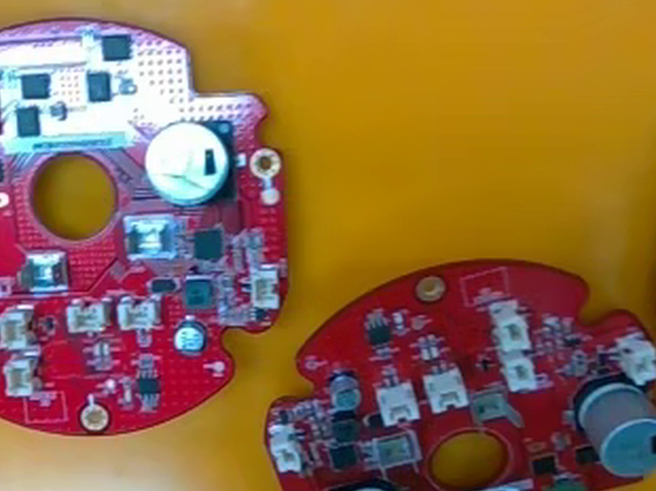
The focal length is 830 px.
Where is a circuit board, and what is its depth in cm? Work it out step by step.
Pixel: (142, 320)
Edges: (71, 20), (71, 432)
Span in the image = 432 - 20 = 412 px
Physical span ≈ 9.1 cm
Depth = focal length × physical span / span in the image = 830 × 9.1 / 412 = 18.3 cm
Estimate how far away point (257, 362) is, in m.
0.20
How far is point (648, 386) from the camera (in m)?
0.19
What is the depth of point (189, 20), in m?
0.17
